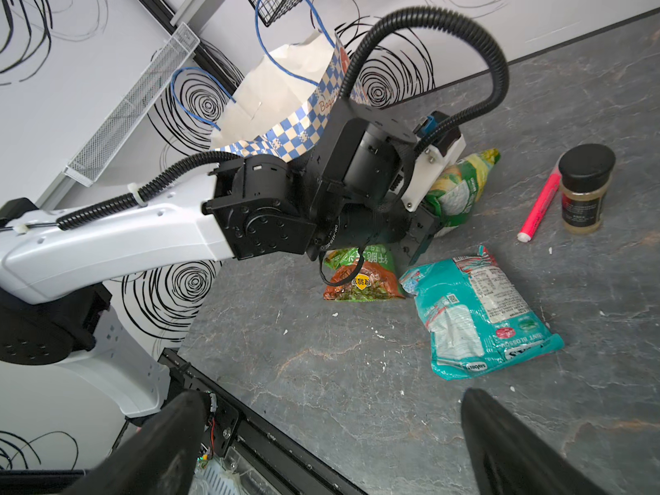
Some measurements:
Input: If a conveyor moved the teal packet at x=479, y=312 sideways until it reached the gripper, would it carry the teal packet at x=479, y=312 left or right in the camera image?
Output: left
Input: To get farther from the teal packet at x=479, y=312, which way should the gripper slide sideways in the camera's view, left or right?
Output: left
